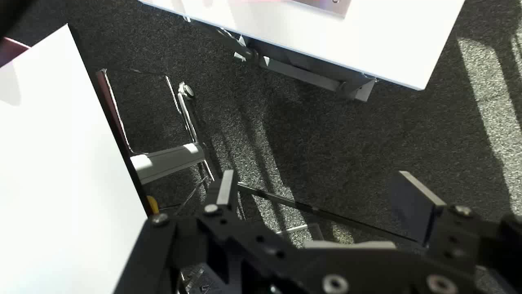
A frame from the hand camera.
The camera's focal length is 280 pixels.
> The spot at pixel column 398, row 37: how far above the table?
0 mm.
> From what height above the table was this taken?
569 mm.
